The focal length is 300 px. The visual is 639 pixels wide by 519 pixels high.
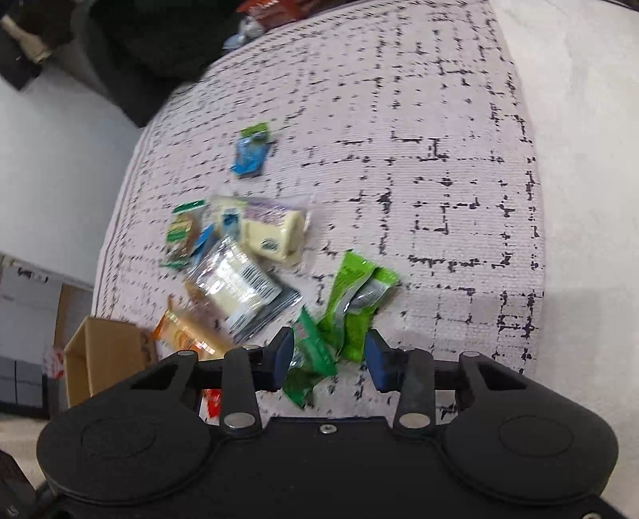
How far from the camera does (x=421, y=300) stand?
0.184 metres

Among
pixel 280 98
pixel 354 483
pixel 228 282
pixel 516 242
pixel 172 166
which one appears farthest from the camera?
pixel 172 166

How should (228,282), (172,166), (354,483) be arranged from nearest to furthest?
1. (354,483)
2. (228,282)
3. (172,166)

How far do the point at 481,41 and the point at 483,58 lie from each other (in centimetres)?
3.0

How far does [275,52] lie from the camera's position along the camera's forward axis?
0.357 m

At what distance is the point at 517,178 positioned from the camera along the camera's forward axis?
0.173 m

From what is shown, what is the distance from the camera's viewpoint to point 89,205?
107.6cm

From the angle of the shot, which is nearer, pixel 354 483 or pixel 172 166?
pixel 354 483

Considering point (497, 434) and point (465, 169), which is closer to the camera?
point (497, 434)

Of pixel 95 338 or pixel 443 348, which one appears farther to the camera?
pixel 95 338

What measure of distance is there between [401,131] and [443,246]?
0.104 m

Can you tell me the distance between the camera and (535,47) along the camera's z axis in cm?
18.1

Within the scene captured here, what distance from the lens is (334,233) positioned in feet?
0.731

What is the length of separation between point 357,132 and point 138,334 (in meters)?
0.324

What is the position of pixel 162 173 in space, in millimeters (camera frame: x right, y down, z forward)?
(-266, -144, 411)

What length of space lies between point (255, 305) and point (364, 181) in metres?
0.126

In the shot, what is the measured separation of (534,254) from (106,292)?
0.599m

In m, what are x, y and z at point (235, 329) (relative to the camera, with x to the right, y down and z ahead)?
(-0.072, 0.051, 0.220)

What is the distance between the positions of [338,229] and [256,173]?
12.6 centimetres

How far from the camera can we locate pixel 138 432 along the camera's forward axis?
4.5 cm

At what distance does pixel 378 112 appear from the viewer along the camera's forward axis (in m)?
0.236

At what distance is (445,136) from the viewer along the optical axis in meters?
0.204

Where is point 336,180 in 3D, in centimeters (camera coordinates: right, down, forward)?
(0.7, -6.7, 23.6)
